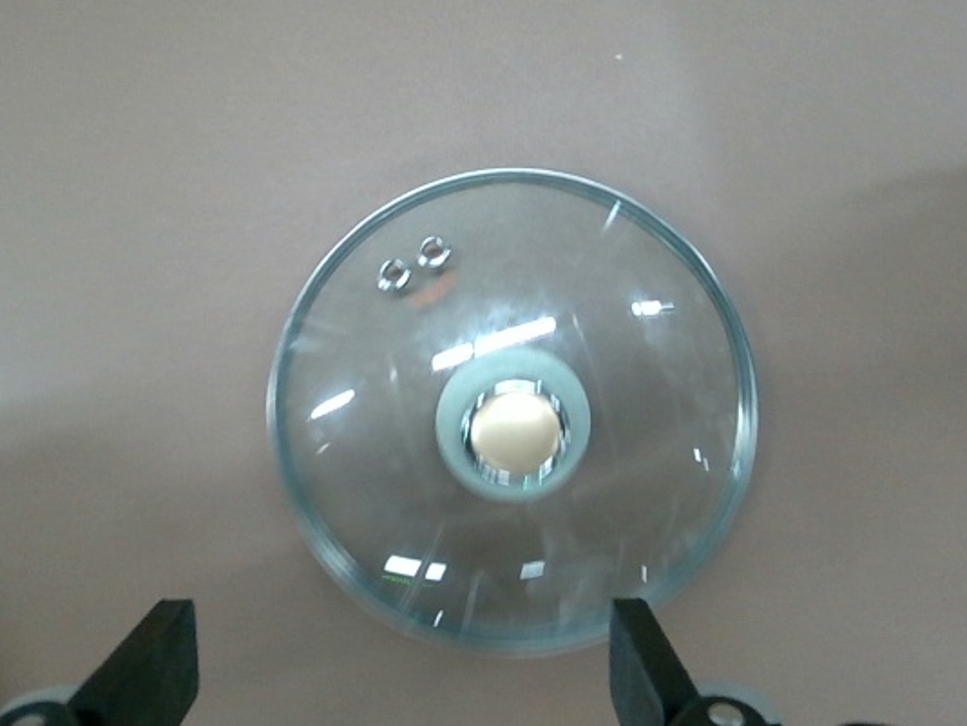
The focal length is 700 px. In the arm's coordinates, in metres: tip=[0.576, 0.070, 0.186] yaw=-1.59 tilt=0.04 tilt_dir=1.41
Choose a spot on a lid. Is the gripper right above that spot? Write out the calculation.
Lid: pixel (509, 431)
Where the gripper would land: (441, 455)
Offset right in the image ≈ 0.032 m
Offset up in the image ≈ 0.014 m
Image right, in the arm's axes = (cos(yaw), sin(yaw)) = (cos(-1.59), sin(-1.59)) = (-0.019, -1.000)
Image up, in the arm's axes = (-sin(yaw), cos(yaw)) = (1.000, -0.019)
Move = offset right * image right + offset up * image up = 0.032 * (-0.019, -1.000) + 0.014 * (1.000, -0.019) = (0.013, -0.032) m
Goal = tip + move = (0.576, 0.070) + (0.013, -0.032) = (0.589, 0.038) m
Distance to move = sqrt(0.013^2 + (-0.032)^2) = 0.035 m
Lined up (within 0.02 m)? 0.035 >= 0.02, so no
